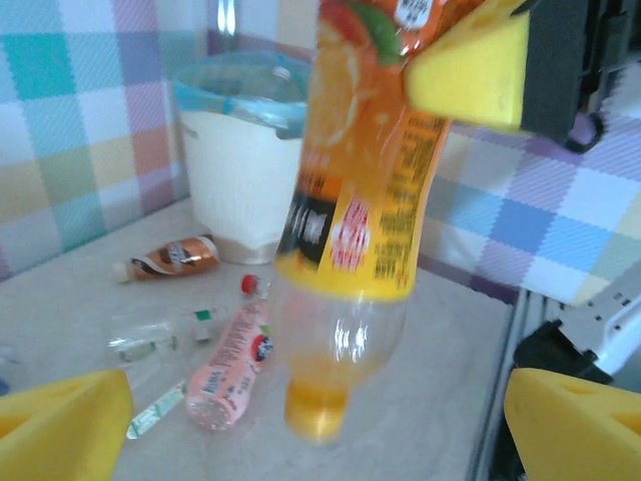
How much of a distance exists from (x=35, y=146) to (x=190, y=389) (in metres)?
0.47

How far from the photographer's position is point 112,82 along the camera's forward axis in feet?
2.23

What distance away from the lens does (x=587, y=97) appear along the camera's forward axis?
0.532ft

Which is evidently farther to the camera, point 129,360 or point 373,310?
point 129,360

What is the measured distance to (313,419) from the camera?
7.21 inches

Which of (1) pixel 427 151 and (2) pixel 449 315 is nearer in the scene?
(1) pixel 427 151

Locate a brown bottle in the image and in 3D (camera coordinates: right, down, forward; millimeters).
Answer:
(165, 259), at (-242, 28, 638)

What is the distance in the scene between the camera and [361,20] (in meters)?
0.13

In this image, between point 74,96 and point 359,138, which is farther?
point 74,96

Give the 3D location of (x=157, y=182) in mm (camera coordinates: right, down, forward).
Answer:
(-341, -128, 851)

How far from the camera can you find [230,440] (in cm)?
44.6

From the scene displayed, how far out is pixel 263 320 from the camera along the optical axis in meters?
0.52

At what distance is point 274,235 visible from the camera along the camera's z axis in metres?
0.70

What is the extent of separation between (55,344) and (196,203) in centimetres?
30.0

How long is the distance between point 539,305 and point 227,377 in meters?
0.59

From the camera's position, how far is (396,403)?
0.51m

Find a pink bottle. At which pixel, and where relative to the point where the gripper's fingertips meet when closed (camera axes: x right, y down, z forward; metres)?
(232, 371), offset (-0.095, 0.114, 0.359)

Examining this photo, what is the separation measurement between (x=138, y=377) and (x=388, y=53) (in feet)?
1.65

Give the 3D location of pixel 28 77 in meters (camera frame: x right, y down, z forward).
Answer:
(-0.418, -0.240, 0.569)
